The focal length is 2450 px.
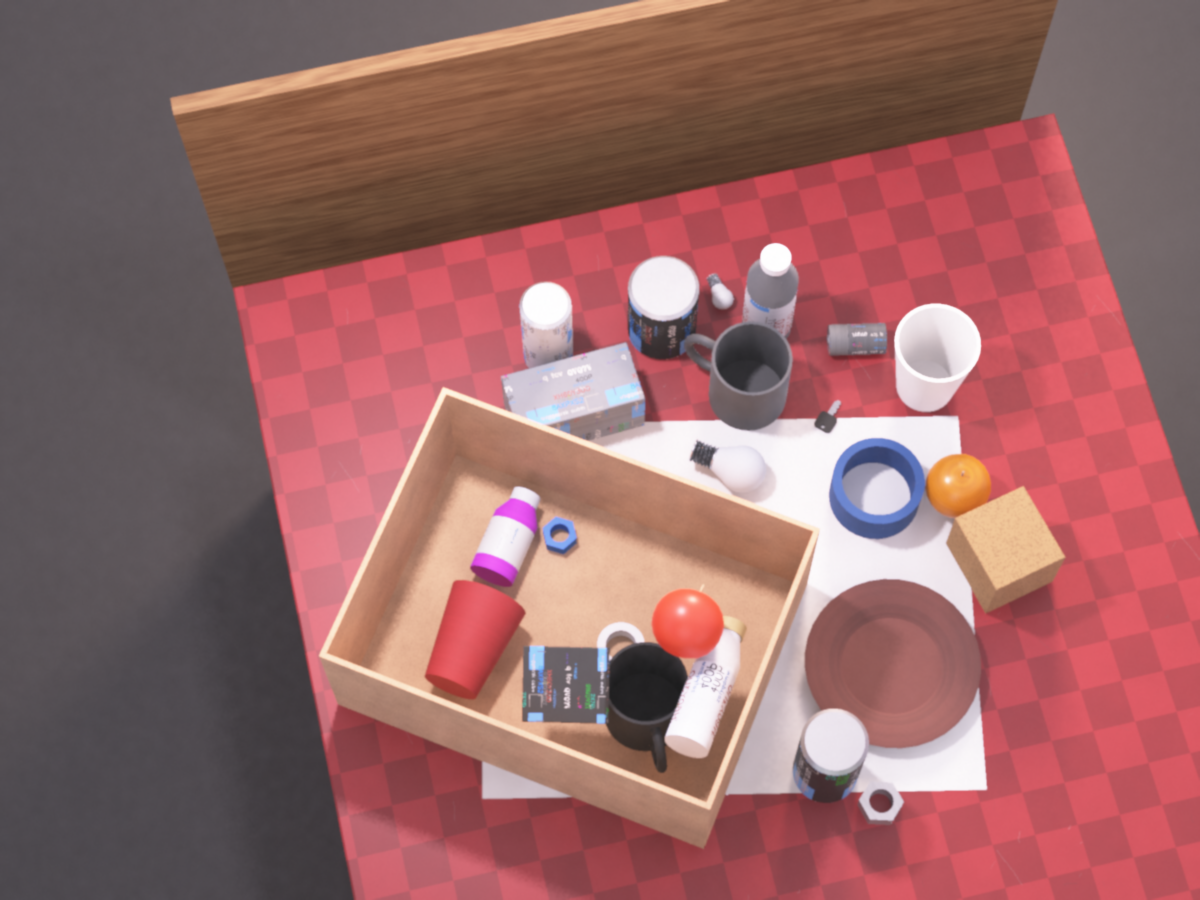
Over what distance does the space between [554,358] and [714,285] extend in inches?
7.95

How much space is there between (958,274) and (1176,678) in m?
0.498

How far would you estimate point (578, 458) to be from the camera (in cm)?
246.0

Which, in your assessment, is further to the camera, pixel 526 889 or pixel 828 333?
pixel 828 333

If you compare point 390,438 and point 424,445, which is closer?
point 424,445

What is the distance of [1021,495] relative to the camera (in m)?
2.496

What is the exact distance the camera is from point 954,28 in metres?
2.681

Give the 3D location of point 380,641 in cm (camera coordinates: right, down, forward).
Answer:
(-22.6, 19.7, 252.2)

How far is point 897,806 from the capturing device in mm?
2438

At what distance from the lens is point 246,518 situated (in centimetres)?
341.5

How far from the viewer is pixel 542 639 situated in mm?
2522

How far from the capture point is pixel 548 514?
8.437ft

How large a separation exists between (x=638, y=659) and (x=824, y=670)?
19.6 centimetres

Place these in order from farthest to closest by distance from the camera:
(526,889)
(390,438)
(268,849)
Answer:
(268,849) > (390,438) > (526,889)

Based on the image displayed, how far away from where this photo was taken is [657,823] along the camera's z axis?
2.423 m

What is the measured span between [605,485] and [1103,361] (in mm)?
567

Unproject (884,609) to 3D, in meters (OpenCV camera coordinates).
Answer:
(0.293, 0.164, 2.526)

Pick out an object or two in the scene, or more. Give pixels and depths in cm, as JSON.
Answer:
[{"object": "box", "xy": [565, 684], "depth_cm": 236.8}]
